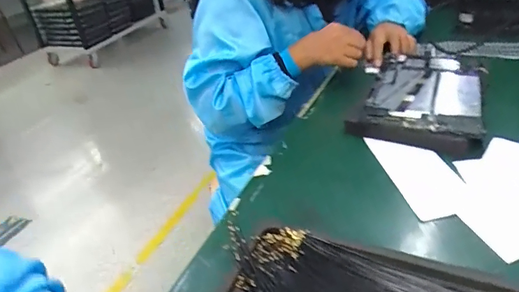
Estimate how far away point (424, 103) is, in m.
0.59
